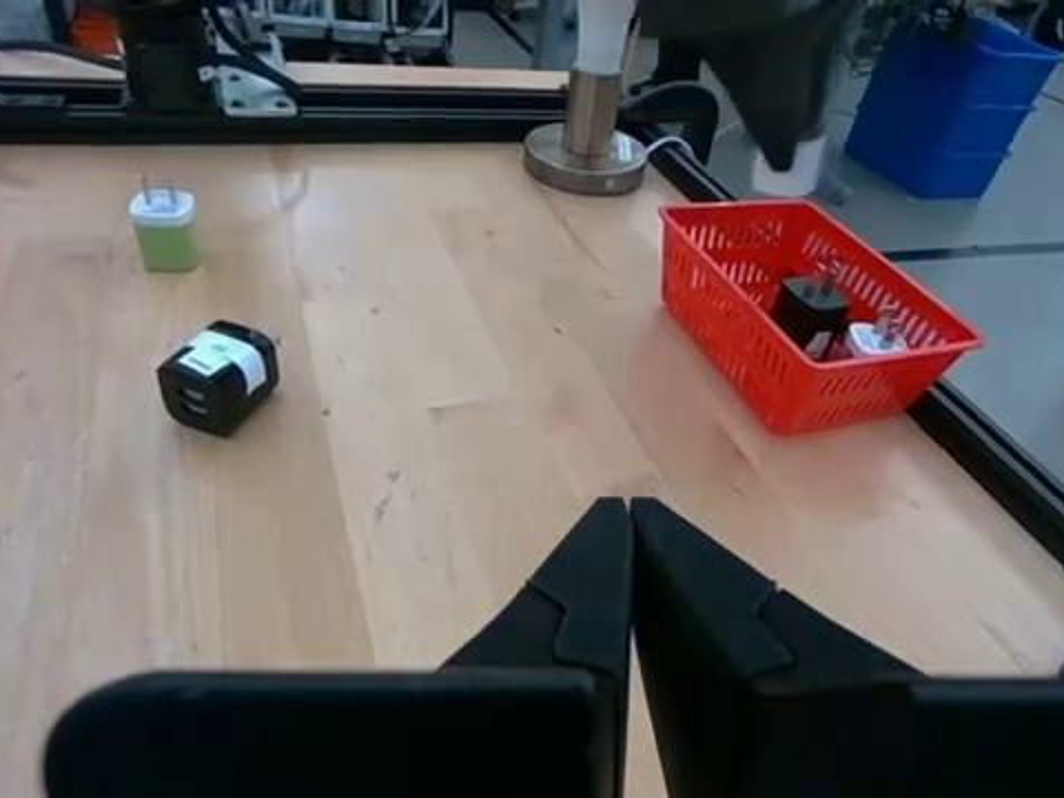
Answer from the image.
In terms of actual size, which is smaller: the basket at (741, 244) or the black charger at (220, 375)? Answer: the black charger
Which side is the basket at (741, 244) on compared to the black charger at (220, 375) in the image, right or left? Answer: right
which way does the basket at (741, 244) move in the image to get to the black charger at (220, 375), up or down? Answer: down
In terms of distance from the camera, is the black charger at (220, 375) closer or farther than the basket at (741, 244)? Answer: closer
